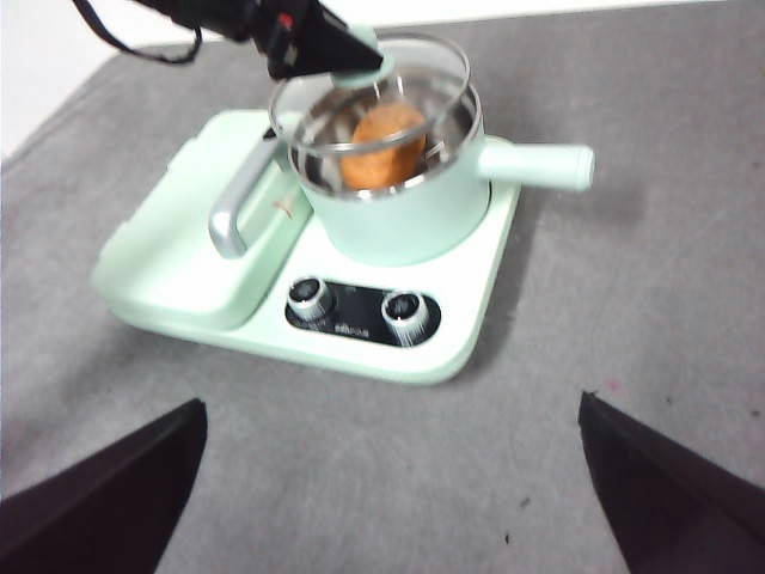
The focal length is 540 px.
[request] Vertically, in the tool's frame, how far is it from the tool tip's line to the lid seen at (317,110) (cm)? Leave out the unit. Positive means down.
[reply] -4.5
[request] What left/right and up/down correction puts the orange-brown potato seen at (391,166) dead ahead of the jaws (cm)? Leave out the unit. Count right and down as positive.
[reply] (-0.1, -0.6)
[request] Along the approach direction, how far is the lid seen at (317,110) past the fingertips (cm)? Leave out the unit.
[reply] 36.5
